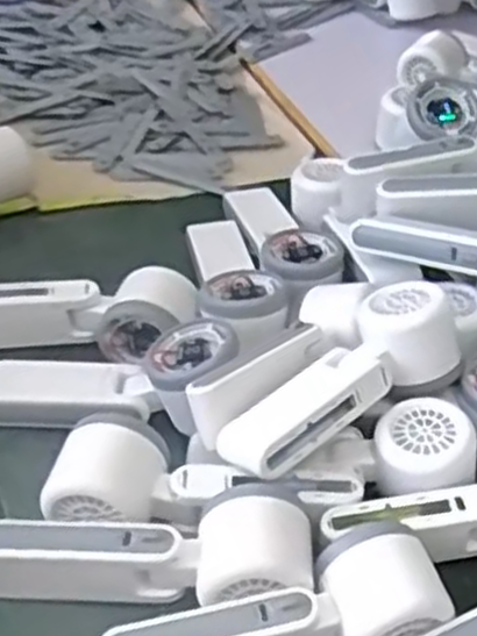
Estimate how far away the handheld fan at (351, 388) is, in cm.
52.3
